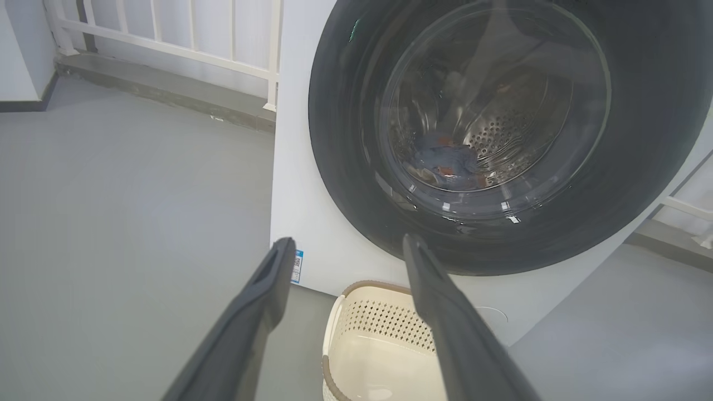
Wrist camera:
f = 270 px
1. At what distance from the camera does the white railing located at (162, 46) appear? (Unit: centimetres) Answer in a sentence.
The white railing located at (162, 46) appears at a camera distance of 108.2 cm.
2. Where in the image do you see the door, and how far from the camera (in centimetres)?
(345, 167), 39.1 cm
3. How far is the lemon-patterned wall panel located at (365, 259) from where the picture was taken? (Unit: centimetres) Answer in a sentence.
No lemon-patterned wall panel in view, so I can't say.
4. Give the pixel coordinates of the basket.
(384, 328)
